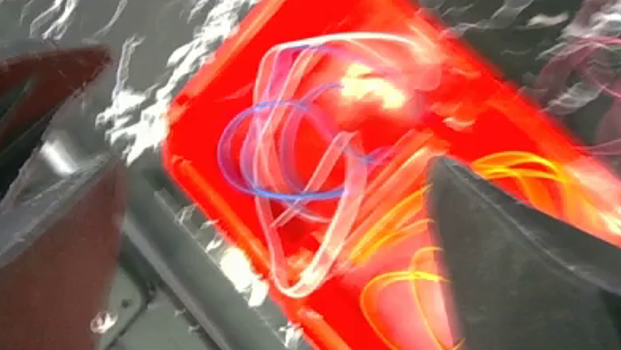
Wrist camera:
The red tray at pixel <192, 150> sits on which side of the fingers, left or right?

Left

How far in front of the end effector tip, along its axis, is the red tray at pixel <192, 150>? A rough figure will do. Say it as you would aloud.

Fifteen centimetres

